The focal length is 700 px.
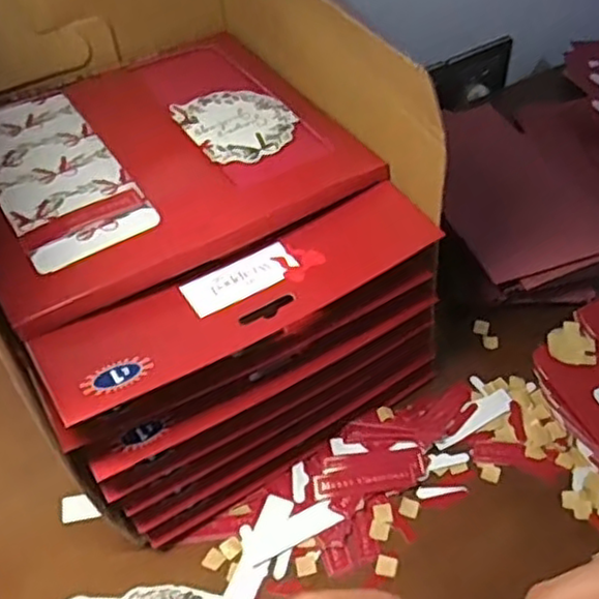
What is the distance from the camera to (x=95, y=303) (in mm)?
333

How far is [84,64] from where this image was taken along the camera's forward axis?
45.3 cm

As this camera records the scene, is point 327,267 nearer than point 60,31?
Yes

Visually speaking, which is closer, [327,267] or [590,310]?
[327,267]

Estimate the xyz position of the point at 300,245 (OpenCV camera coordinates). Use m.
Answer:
(0.003, -0.027, 0.360)

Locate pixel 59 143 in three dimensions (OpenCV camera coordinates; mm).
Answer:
(-126, -84, 403)

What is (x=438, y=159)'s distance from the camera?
1.069 ft

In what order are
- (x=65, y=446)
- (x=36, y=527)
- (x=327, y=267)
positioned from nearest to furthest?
1. (x=65, y=446)
2. (x=327, y=267)
3. (x=36, y=527)

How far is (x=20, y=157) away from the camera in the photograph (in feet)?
1.30

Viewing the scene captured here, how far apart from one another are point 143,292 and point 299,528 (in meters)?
0.15

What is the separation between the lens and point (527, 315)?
0.48 m

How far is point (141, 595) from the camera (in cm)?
37.1

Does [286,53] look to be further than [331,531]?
Yes

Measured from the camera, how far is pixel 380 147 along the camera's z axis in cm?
37.6

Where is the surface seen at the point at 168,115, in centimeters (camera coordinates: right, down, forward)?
(-7.0, -10.2, 40.5)

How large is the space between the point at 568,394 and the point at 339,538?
15.9 cm

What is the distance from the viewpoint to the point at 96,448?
1.068ft

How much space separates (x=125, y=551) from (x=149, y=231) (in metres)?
0.17

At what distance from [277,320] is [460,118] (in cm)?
28.3

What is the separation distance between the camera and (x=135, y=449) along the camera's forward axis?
0.34m

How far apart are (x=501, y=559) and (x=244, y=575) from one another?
5.43 inches

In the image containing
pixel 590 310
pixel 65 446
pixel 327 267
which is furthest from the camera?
pixel 590 310
